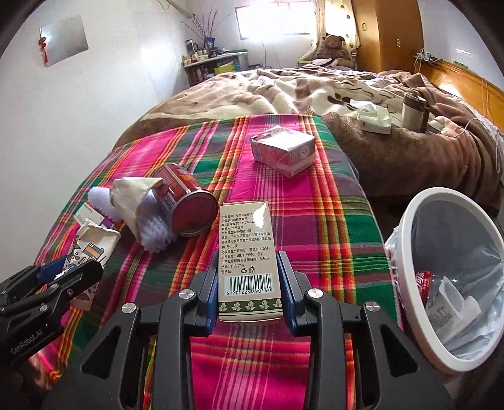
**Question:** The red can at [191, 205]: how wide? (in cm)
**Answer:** Probably around 4.0 cm.

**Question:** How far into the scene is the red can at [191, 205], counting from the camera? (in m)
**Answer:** Its depth is about 0.168 m.

